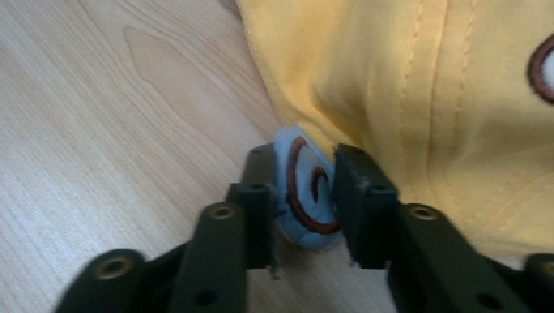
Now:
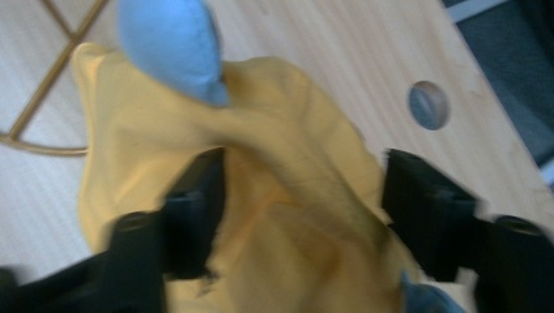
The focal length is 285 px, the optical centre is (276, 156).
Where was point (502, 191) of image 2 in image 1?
out of view
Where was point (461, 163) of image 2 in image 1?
out of view
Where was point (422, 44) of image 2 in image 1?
out of view
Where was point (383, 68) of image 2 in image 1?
out of view
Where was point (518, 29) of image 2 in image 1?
out of view
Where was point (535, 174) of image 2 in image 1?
out of view
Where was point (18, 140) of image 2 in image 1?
out of view
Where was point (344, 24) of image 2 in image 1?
out of view
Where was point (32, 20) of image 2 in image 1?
out of view
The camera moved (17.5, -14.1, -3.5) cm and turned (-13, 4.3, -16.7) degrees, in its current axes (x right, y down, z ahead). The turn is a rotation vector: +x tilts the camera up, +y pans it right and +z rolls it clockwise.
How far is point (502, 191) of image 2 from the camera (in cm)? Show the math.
Same point in image 1: out of view, so can't triangulate
Estimated depth ≈ 28.1 cm
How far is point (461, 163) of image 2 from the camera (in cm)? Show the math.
Same point in image 1: out of view, so can't triangulate
Estimated depth ≈ 27.2 cm
